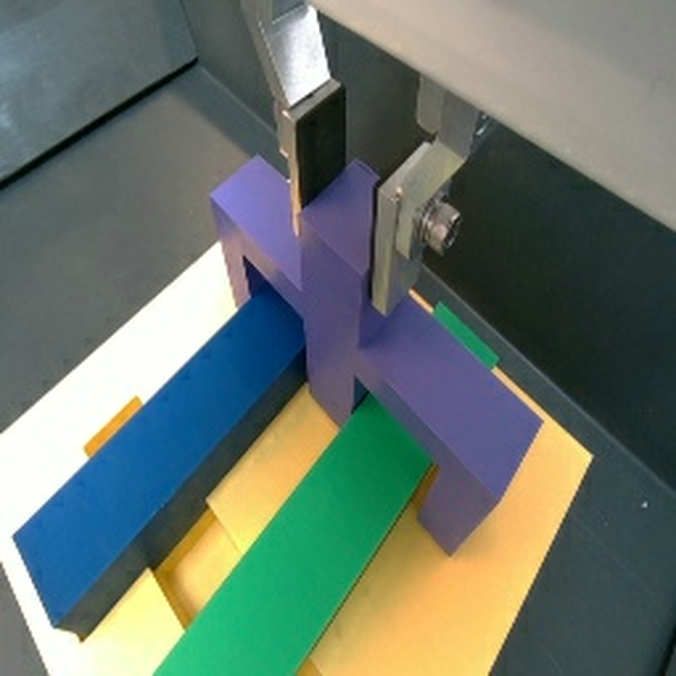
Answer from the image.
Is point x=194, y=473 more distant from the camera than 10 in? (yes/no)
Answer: No
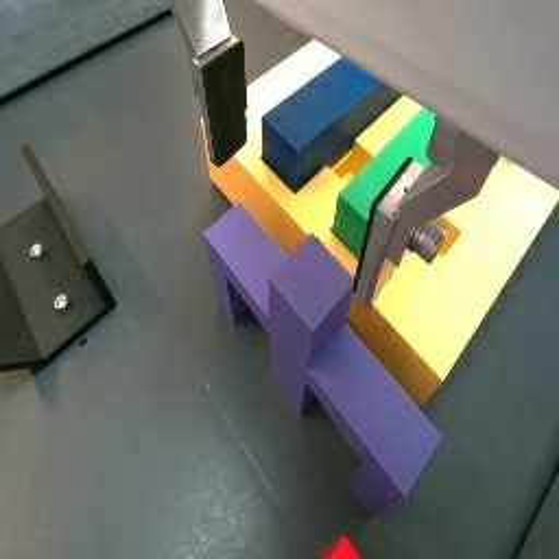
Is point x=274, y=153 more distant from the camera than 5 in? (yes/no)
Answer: Yes
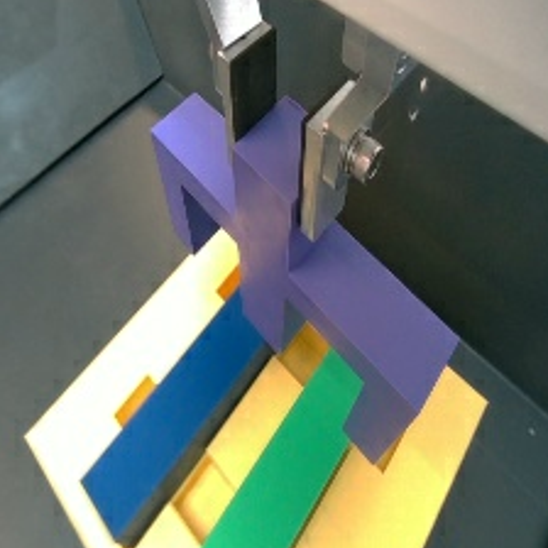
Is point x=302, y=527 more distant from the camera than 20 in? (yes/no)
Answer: No
